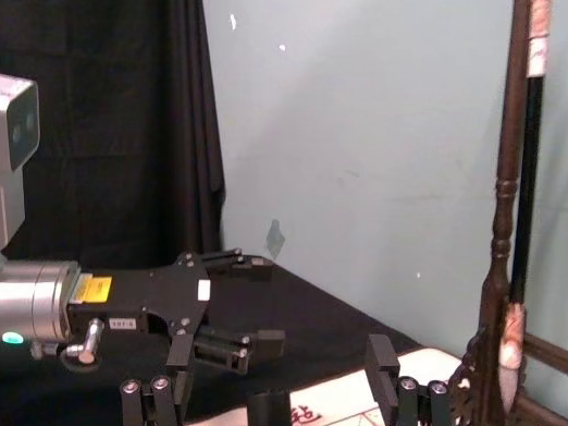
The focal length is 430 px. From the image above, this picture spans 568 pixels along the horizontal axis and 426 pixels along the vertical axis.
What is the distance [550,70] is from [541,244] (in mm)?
144

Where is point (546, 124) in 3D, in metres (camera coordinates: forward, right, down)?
(0.363, 0.216, -0.073)

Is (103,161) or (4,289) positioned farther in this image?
(103,161)

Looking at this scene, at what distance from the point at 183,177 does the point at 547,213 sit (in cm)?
64.4

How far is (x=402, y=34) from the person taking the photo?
47.8 cm

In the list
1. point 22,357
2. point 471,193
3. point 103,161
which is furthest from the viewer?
point 103,161

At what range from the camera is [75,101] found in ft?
2.499

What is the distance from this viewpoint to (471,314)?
44.2 centimetres

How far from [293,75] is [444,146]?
0.291m

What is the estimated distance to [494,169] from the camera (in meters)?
0.407

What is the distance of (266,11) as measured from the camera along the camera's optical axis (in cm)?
69.1

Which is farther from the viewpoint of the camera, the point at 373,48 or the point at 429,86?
the point at 373,48

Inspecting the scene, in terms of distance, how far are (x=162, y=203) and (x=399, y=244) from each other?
541mm

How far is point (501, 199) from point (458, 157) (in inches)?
6.37

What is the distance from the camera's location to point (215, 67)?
87.2cm

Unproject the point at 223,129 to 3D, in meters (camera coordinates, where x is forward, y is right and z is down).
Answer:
(0.879, -0.125, -0.173)

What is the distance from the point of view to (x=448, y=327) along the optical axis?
469 millimetres

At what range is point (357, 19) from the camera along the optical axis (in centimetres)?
53.0

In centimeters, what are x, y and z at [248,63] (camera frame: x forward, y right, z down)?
(76.0, -6.3, -26.6)

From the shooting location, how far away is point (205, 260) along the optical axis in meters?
0.347

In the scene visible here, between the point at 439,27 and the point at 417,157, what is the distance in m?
0.133

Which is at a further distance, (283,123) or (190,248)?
(190,248)

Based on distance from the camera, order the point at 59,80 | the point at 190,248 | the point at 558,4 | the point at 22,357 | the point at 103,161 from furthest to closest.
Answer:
the point at 190,248 > the point at 103,161 > the point at 59,80 > the point at 22,357 > the point at 558,4
